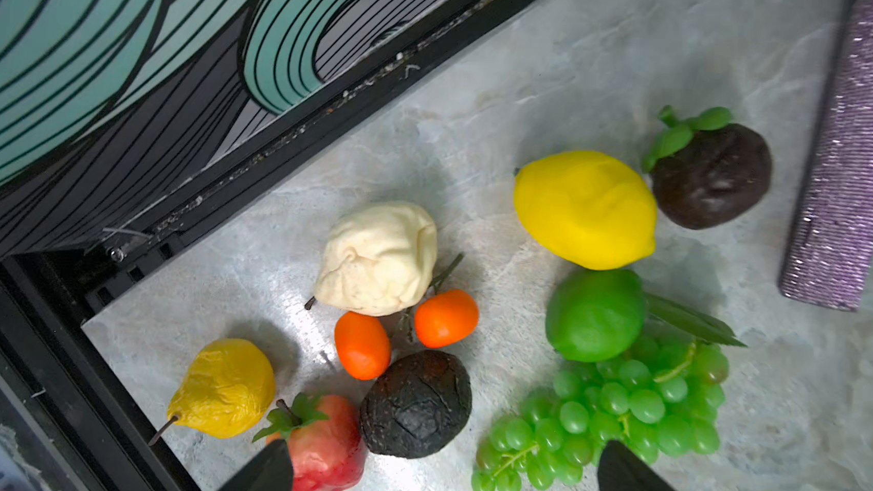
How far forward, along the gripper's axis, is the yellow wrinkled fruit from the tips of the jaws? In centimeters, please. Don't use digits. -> Nine centimetres.
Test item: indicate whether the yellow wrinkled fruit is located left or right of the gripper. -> Left.
